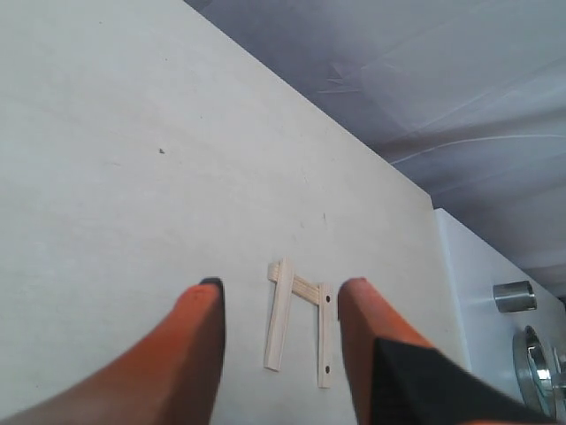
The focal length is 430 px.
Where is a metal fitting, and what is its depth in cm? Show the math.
Pixel: (516, 297)
Edges: (512, 283), (517, 312)
Size in the image = √((517 − 512)² + (312 − 283)²) = 29 px
True size ≈ 7.2 cm
Distance = focal length × true size ÷ size in the image = 430 × 7.2 ÷ 29 = 106.8 cm
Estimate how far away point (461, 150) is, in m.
0.982
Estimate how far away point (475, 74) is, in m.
0.768
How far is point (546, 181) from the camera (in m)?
1.098
